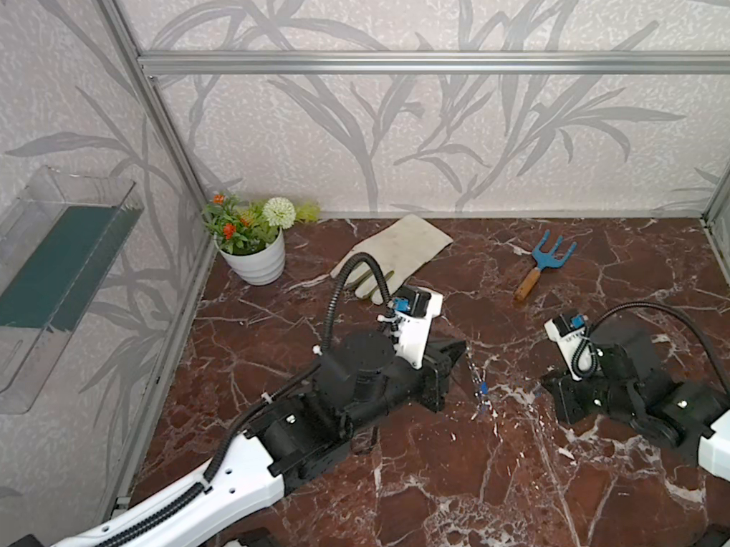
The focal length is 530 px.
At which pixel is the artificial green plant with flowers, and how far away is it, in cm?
(234, 232), 99.5 cm
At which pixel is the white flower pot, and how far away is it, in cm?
(265, 265), 105.9 cm
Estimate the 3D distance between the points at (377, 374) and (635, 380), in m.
0.302
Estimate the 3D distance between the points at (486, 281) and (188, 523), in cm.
76.5
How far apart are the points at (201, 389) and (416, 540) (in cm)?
47.2
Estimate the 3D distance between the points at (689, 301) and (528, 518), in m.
0.567
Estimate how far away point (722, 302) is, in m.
1.090
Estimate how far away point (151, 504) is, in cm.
45.4
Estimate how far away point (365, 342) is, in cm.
54.3
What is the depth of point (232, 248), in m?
1.021
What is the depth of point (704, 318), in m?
1.068
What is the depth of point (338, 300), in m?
0.517
